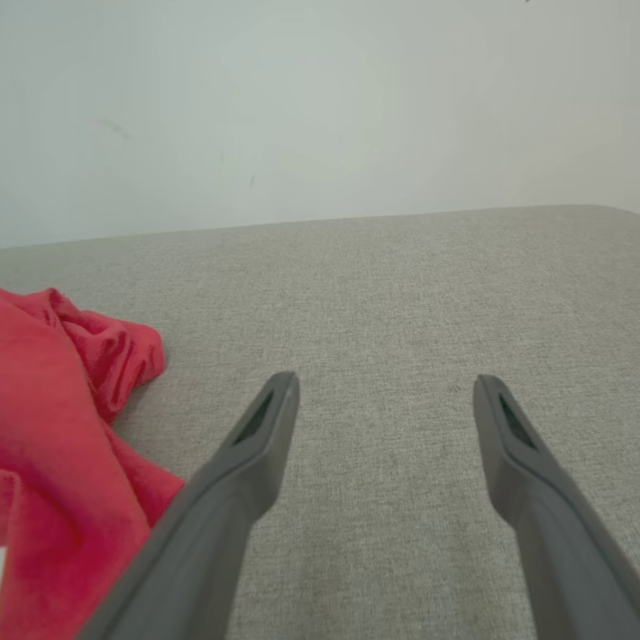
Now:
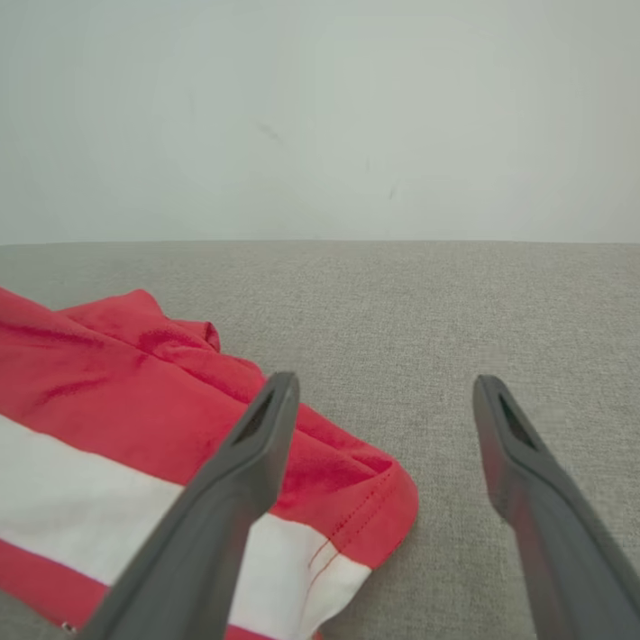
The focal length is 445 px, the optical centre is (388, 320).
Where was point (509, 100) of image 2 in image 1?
[351, 86]
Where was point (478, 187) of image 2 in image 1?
[334, 171]
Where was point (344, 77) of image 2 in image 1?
[184, 67]
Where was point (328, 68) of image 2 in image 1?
[166, 59]
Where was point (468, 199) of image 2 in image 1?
[327, 183]
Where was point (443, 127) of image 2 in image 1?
[291, 114]
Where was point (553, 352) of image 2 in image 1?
[369, 305]
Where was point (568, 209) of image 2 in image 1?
[420, 186]
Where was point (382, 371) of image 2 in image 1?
[208, 340]
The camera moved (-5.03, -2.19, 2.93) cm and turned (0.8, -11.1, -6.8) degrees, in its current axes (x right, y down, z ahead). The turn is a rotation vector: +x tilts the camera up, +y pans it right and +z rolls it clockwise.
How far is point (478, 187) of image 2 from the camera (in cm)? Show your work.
Same point in image 1: (334, 171)
Lens distortion: small
Corrected for the turn = (334, 171) rotated by (-0.8, 11.1, 6.8) degrees = (438, 178)
Shift in x = 438 - 478 = -40 px
Pixels from centre = 438 - 388 = 50 px
Depth = (focal length · move right - pixels from centre · move ahead) / shift = (445 · (-5.03) - 50 · 2.93) / (-40) = (-2238.35 - 146.5) / (-40) = -2384.85 / (-40) = 59.6 cm
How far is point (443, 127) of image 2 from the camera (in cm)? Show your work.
Same point in image 1: (291, 114)
Lens distortion: small
Corrected for the turn = (291, 114) rotated by (-0.8, 11.1, 6.8) degrees = (403, 120)
Shift in x = 403 - 443 = -40 px
Pixels from centre = 403 - 388 = 15 px
Depth = (focal length · move right - pixels from centre · move ahead) / shift = (445 · (-5.03) - 15 · 2.93) / (-40) = (-2238.35 - 43.95) / (-40) = -2282.3 / (-40) = 57.1 cm
